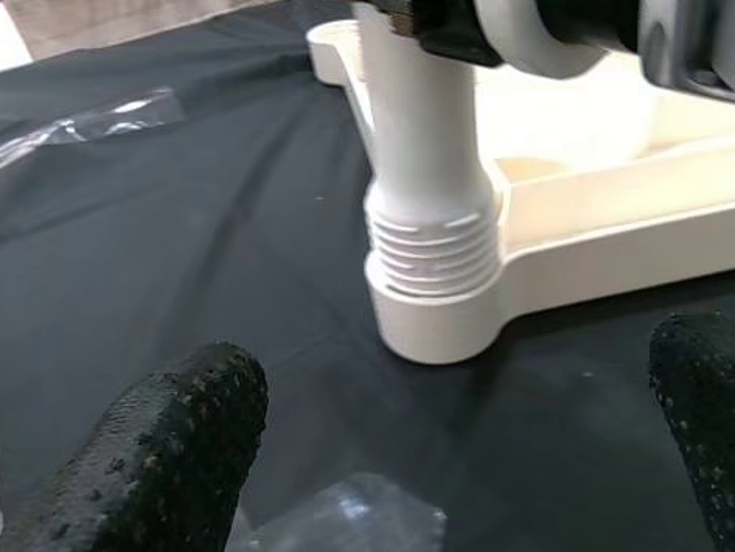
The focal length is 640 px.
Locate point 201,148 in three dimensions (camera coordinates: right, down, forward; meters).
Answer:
(-0.115, -0.089, 0.462)

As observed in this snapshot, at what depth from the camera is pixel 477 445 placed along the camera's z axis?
0.753 feet

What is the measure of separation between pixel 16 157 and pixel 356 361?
36.4 cm

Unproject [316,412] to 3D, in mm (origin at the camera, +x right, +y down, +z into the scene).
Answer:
(-20, 55, 255)

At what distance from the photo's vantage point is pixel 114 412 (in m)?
0.07

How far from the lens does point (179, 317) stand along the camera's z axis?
31.7 cm

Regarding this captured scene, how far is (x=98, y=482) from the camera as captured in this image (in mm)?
64

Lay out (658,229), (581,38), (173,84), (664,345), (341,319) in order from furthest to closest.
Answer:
(173,84)
(341,319)
(658,229)
(581,38)
(664,345)

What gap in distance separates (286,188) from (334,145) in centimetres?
5.6

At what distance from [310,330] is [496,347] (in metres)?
0.09

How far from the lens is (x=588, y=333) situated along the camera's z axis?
26.4cm

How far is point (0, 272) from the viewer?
14.80 inches

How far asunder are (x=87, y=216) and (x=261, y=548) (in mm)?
274

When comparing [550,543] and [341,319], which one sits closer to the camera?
[550,543]

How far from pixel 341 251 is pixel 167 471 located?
10.74 inches

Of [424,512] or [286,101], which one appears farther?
[286,101]

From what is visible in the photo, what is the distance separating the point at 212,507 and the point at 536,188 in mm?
229

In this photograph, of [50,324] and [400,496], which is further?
[50,324]

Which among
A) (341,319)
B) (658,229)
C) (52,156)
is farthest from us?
(52,156)

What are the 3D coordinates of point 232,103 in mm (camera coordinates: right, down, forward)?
(-105, -136, 521)

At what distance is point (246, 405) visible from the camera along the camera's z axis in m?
0.09

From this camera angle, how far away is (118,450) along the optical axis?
68 millimetres

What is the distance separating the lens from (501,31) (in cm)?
14.4
